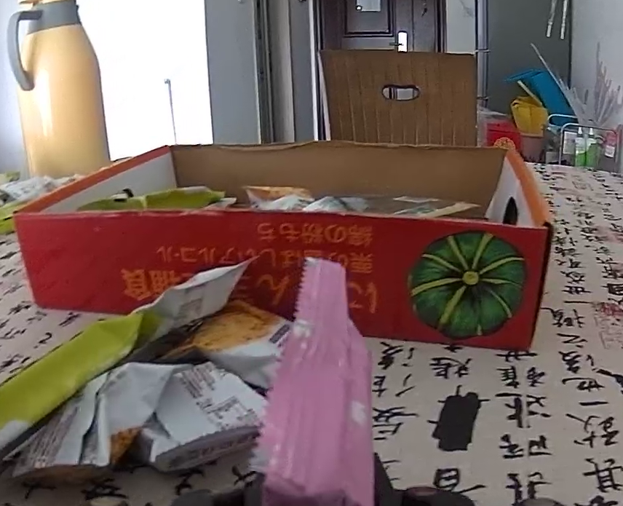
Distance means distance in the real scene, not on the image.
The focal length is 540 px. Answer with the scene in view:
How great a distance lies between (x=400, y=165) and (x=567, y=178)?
328 millimetres

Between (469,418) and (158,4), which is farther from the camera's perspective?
(158,4)

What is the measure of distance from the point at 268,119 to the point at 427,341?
3815mm

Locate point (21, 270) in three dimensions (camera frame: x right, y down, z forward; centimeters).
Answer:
(-24.9, 0.7, 42.0)

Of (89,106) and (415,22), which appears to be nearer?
(89,106)

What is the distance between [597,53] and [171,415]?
2.653 metres

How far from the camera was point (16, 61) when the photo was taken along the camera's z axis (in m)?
0.674

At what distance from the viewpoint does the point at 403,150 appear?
1.519ft

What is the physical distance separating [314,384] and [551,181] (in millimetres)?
644

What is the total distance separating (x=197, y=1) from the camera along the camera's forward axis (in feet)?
8.854

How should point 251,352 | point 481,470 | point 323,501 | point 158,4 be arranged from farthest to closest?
point 158,4 → point 251,352 → point 481,470 → point 323,501

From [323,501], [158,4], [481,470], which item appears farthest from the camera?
[158,4]

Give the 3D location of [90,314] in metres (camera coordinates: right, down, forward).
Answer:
(-0.144, 0.037, 0.331)

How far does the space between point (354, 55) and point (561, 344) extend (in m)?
1.159

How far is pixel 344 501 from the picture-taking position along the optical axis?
7.5 centimetres

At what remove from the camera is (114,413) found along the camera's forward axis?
0.193 meters

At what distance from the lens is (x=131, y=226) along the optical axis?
0.970 feet

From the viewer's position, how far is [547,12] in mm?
2691

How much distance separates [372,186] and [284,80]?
151.98 inches

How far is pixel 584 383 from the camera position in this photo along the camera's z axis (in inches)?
9.31

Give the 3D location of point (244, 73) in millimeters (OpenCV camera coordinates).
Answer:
(-430, -1169, 3350)

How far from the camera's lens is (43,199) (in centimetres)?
35.0

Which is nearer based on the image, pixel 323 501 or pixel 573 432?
pixel 323 501
